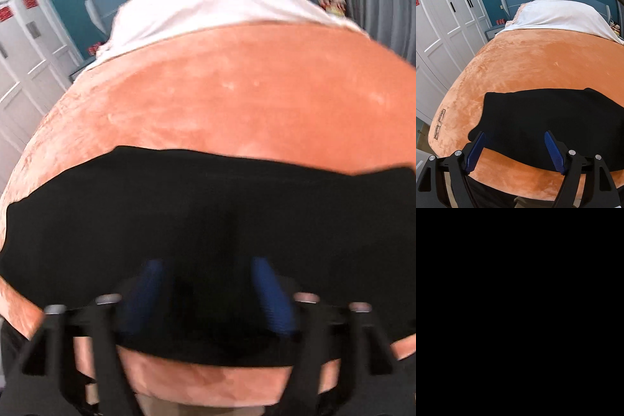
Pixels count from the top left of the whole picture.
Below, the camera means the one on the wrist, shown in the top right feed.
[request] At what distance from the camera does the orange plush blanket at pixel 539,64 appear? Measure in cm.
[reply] Roughly 40.6 centimetres.
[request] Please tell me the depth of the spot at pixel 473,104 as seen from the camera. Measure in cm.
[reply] 33.5 centimetres.
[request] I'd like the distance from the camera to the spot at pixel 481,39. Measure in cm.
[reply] Close to 144.0 centimetres.
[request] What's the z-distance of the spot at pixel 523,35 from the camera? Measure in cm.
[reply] About 68.5 centimetres from the camera.
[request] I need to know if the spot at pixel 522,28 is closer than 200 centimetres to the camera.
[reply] yes
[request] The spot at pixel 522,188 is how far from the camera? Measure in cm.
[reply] Approximately 17.0 centimetres.
